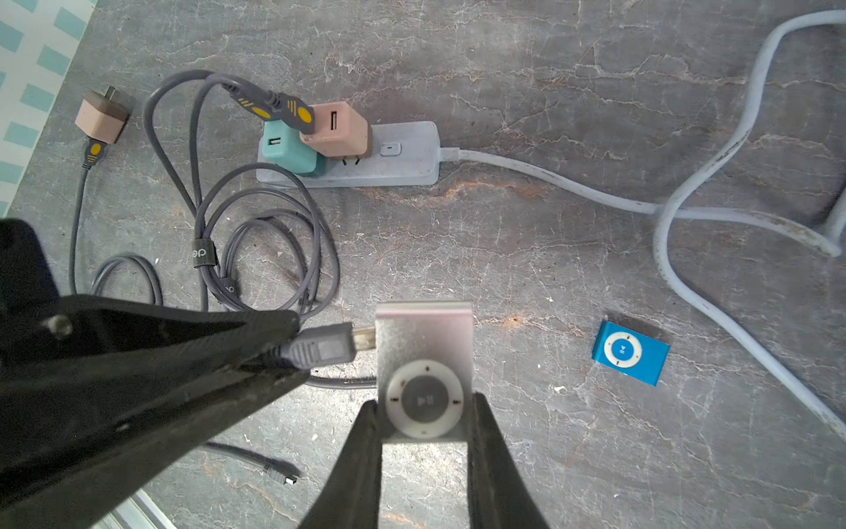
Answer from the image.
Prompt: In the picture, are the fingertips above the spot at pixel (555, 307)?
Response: no

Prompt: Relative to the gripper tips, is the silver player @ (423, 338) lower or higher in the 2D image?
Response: higher

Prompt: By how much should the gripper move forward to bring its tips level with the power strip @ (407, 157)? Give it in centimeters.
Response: 18.9 cm

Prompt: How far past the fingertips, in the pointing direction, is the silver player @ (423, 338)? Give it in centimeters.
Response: 0.5 cm

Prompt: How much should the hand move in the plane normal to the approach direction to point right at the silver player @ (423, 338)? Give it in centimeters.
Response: right: 0.1 cm; up: 2.9 cm

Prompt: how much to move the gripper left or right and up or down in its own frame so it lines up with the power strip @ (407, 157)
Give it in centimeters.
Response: left: 1.0 cm; up: 4.7 cm

